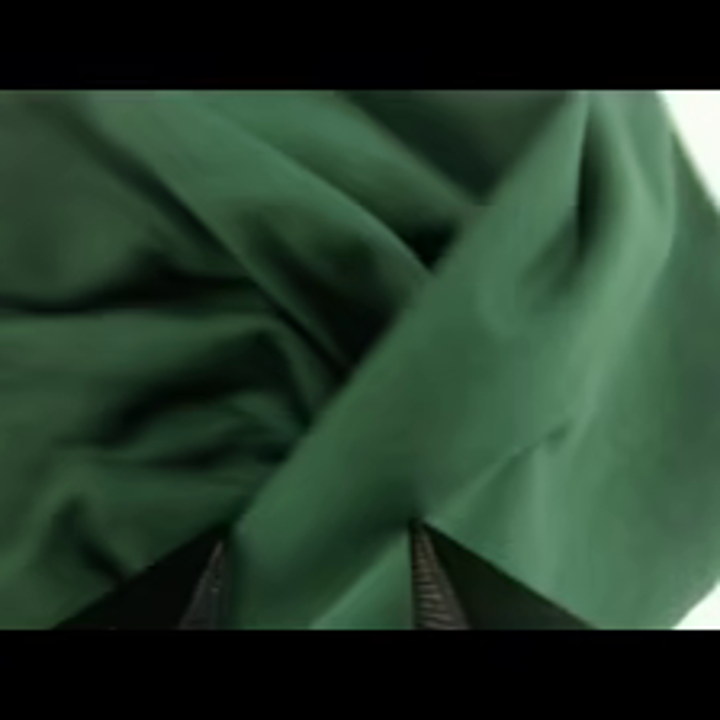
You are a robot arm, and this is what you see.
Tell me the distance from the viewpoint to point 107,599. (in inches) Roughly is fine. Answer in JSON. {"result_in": 6}
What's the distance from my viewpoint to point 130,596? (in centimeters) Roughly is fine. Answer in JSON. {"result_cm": 14}
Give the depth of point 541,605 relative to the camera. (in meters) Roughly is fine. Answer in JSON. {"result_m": 0.14}
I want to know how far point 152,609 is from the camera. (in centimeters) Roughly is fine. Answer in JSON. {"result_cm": 14}
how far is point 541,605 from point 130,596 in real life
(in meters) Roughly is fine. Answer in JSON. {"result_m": 0.08}
